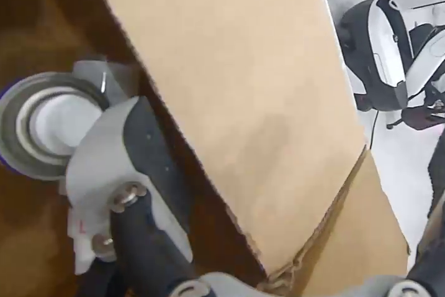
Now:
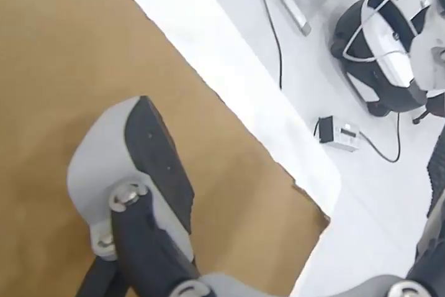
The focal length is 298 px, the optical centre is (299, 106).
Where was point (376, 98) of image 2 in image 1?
[363, 91]
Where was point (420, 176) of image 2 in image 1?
[383, 176]
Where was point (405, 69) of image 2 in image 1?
[396, 70]
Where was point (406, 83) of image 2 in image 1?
[394, 83]
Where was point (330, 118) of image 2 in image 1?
hidden
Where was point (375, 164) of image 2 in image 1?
hidden
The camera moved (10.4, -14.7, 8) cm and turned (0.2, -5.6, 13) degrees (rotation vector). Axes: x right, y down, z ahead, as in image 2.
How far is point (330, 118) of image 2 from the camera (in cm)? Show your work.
In image 1: hidden, so can't triangulate
Depth by eye ~ 144.1 cm
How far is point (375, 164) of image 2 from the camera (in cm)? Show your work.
In image 1: hidden, so can't triangulate
Depth by eye ~ 177.2 cm
